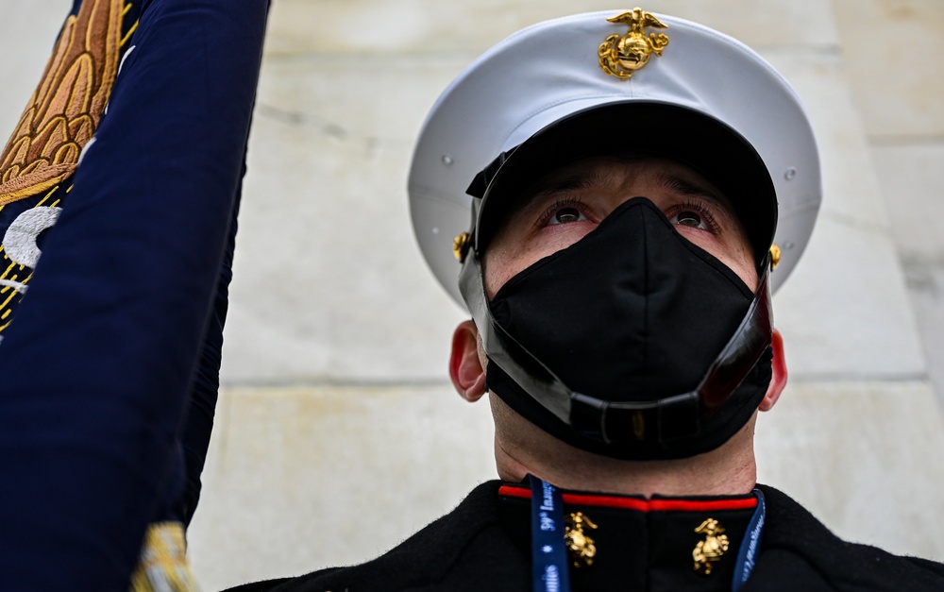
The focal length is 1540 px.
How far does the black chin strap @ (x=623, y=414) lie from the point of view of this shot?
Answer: around 80.2 cm
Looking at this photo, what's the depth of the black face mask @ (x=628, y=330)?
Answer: around 80.9 cm
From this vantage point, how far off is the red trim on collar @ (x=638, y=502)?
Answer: around 81.7 cm
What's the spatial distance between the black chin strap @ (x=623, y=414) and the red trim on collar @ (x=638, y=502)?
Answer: around 5.1 cm
